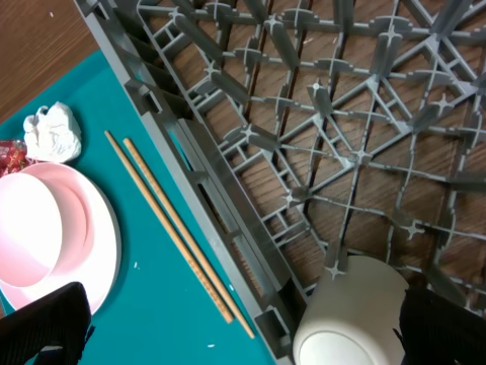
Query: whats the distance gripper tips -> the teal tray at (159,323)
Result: 29.2 centimetres
